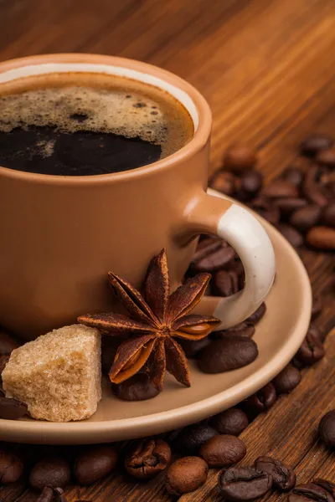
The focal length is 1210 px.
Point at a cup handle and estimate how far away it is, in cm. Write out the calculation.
Position in the image: (244, 246)
Edge pixels: (219, 197), (254, 311)
Apparent span = sqrt((254 - 219)**2 + (311 - 197)**2) = 119 px
Actual span ~ 2.3 cm
Depth = focal length * actual span / apparent span = 1210 * 2.3 / 119 = 23.4 cm
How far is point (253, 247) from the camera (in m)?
0.236
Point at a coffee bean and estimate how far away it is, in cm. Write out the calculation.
Position in the image: (228, 354)
Edge pixels: (198, 362), (256, 345)
Apparent span = sqrt((256 - 198)**2 + (362 - 345)**2) = 60 px
Actual span ~ 1.2 cm
Depth = focal length * actual span / apparent span = 1210 * 1.2 / 60 = 24.2 cm
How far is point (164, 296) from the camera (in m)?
0.239
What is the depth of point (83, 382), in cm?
22.9
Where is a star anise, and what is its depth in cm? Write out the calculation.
Position in the image: (155, 325)
Edge pixels: (120, 381), (165, 251)
Apparent span = sqrt((165 - 120)**2 + (381 - 251)**2) = 138 px
Actual span ~ 2.8 cm
Depth = focal length * actual span / apparent span = 1210 * 2.8 / 138 = 24.6 cm
